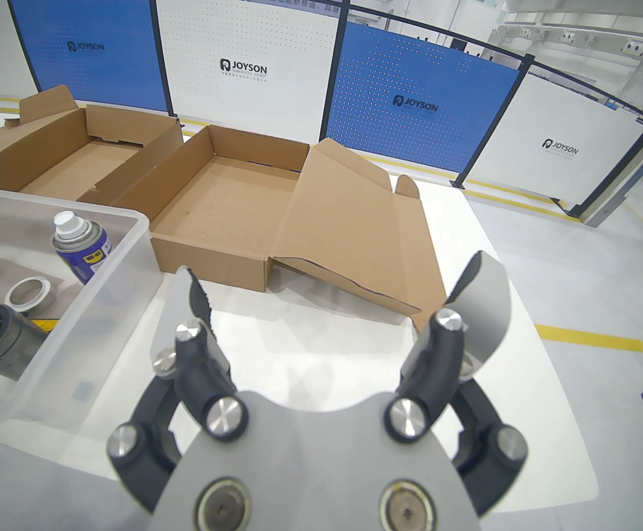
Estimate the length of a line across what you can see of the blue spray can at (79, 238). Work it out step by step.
Real size: about 4.5 cm
Endpoints: (62, 259), (94, 221)
Size in pixels = sqrt((94 - 62)^2 + (259 - 221)^2) = 50 px
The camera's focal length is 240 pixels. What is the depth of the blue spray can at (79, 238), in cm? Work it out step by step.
Depth = focal length * real size / size in pixels = 240 * 4.5 / 50 = 21.6 cm
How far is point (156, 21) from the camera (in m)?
1.702
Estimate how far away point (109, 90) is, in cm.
209.4
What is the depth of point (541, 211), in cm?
223.9
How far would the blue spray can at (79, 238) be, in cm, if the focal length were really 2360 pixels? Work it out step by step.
Depth = focal length * real size / size in pixels = 2360 * 4.5 / 50 = 212.4 cm
